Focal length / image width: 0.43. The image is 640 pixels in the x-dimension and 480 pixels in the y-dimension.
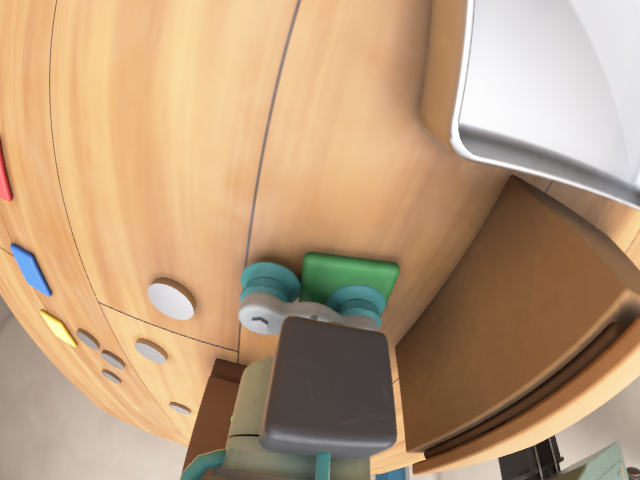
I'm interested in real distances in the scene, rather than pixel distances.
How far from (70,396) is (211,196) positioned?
2.578 meters

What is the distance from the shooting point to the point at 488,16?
65 millimetres

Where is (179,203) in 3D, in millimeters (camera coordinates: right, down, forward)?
(-71, -18, 125)

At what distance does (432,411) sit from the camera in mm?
114

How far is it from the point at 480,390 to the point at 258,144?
140 millimetres

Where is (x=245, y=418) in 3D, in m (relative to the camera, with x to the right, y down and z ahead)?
(-0.024, 0.057, 0.072)

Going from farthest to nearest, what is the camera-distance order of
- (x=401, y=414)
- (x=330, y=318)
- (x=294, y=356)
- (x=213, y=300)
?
(x=401, y=414)
(x=213, y=300)
(x=330, y=318)
(x=294, y=356)

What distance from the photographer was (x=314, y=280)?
0.138 meters

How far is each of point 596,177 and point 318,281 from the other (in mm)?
163

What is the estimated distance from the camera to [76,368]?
13.56 inches

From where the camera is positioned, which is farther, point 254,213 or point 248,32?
point 254,213

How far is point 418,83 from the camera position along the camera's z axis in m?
0.088

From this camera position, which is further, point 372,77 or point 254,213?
point 254,213

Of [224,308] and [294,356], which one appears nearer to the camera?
[294,356]

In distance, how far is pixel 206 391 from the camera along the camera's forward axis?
17.9cm

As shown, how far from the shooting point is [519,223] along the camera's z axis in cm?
9.4

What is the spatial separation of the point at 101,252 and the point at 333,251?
0.528 ft

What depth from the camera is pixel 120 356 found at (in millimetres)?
249

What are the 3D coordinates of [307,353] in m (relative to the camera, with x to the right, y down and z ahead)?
(-0.003, 0.029, 0.065)

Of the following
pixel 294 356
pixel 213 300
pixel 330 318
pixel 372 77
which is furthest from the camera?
pixel 213 300

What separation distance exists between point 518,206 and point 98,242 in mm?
243

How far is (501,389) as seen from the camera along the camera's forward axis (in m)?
0.078

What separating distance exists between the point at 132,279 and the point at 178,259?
2.15 inches
